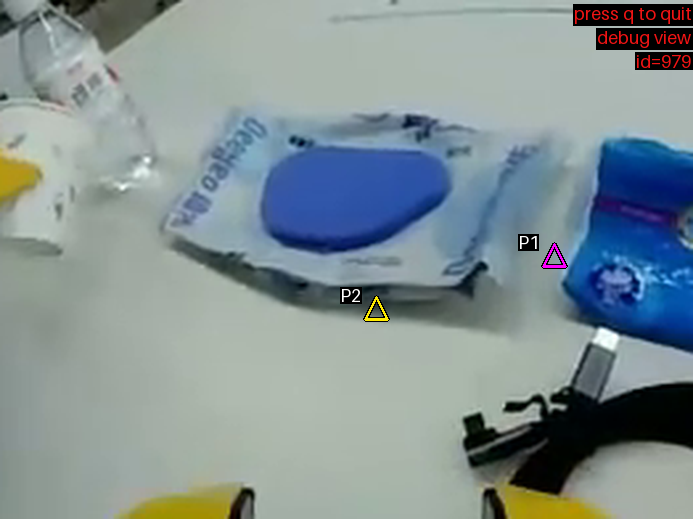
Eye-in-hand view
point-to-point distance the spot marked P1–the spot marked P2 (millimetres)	79
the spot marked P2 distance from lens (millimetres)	239
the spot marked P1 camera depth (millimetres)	224
